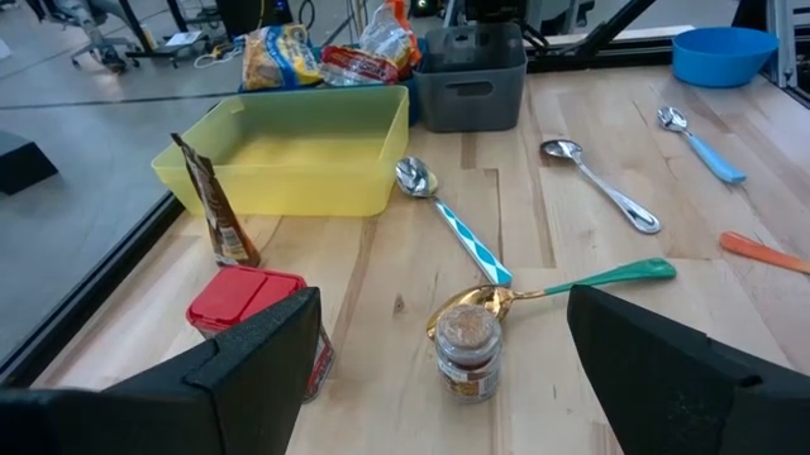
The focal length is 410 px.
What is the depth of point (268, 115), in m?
0.564
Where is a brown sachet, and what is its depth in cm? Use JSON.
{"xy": [234, 250], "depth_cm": 35.7}
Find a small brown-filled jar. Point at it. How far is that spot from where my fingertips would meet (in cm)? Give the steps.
Where the fingertips would meet: pixel (446, 302), depth ~ 11.0 cm
Small brown-filled jar: pixel (468, 329), depth ~ 24.4 cm
Forward = object depth - fingertip depth = 24.4 - 11.0 = 13.4 cm
Right of the fingertips ~ 2.6 cm
Down from the fingertips ~ 3.9 cm
Distance = sqrt(forward**2 + right**2 + down**2) = sqrt(13.4**2 + 2.6**2 + 3.9**2) = 14.2 cm
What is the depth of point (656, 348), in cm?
7.4
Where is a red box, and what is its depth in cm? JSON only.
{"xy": [243, 290], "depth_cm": 25.0}
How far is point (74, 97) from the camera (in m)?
3.607
